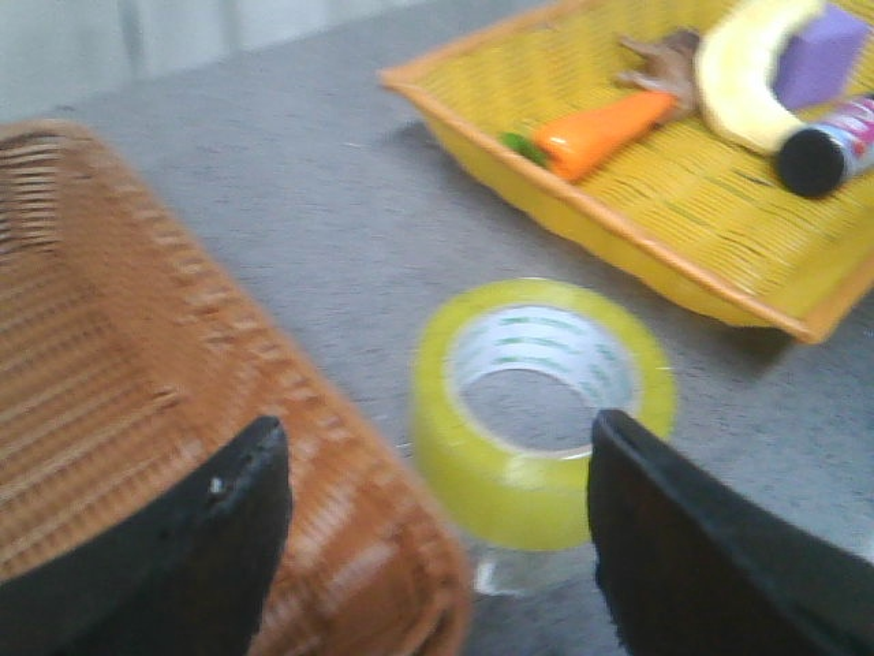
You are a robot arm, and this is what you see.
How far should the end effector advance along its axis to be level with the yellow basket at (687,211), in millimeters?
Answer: 326 millimeters
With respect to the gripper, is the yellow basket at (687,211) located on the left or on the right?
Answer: Right
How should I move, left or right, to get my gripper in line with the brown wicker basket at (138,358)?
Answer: Left
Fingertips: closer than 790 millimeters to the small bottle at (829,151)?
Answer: Yes
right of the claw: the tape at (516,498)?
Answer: Yes
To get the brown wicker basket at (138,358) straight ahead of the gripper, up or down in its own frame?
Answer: Down
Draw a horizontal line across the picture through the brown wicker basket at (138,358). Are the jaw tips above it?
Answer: No
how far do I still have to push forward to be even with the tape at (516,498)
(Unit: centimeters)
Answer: 11.2 centimeters
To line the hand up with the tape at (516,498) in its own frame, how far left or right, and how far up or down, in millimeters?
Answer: Right by 31 millimeters, then down by 85 millimeters
